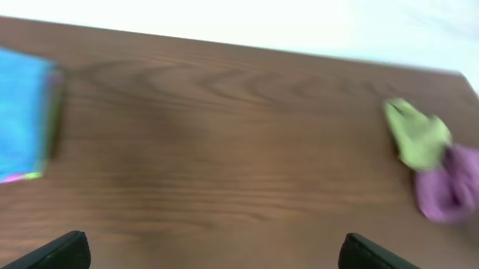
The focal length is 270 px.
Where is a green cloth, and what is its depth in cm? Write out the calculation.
Pixel: (422, 134)
Edges: (388, 124), (444, 153)
Apparent size = √((444 - 388)² + (153 - 124)²) = 63 px
Actual size ≈ 13.2 cm
Distance from the camera = focal length × actual size / apparent size = 270 × 13.2 / 63 = 56.6 cm
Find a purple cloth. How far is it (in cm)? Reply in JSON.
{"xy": [446, 185], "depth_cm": 55.9}
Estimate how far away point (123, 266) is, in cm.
33.5
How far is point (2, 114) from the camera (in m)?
0.278
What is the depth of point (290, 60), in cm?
60.0
